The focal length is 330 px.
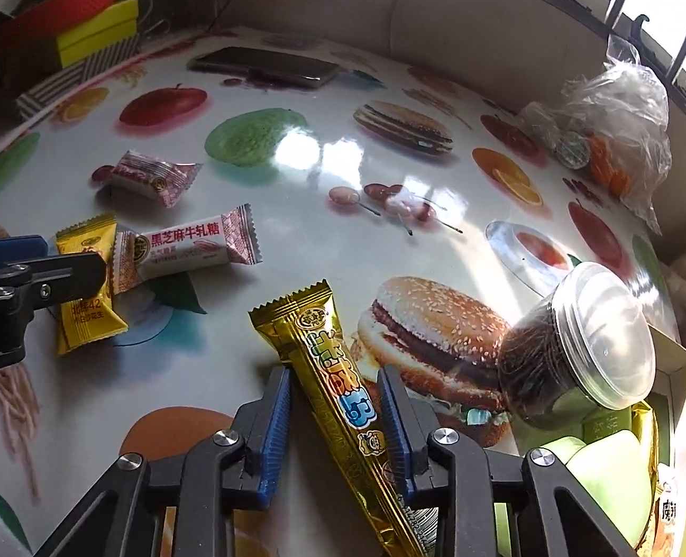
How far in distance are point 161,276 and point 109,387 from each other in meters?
0.060

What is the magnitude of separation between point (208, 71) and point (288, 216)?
0.252m

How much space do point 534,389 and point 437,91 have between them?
1.211ft

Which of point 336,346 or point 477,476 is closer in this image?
point 477,476

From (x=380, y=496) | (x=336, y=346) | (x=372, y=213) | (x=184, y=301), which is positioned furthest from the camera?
(x=372, y=213)

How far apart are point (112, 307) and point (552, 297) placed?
0.205 metres

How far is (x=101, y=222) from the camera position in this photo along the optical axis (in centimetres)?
13.7

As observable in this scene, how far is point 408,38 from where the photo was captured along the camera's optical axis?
0.401 m

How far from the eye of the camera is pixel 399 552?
0.081 meters

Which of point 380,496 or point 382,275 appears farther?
point 382,275

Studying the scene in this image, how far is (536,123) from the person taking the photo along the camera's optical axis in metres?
0.331

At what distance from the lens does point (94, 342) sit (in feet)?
0.384

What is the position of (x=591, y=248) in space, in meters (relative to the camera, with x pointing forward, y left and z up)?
(0.236, -0.229, 0.030)

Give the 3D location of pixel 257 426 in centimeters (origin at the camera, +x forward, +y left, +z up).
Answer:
(8.2, 2.3, -4.1)

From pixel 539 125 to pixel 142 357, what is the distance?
1.512 ft

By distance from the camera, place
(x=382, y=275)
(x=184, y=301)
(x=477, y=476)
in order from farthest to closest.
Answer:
(x=382, y=275) > (x=184, y=301) > (x=477, y=476)

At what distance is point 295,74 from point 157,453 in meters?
0.335

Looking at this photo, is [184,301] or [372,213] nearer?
[184,301]

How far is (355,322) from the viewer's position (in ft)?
0.493

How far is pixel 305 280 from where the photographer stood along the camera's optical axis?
159 mm

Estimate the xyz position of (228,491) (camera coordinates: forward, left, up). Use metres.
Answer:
(0.060, 0.026, -0.049)

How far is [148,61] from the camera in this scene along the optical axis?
0.301 meters

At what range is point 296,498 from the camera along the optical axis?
0.102m
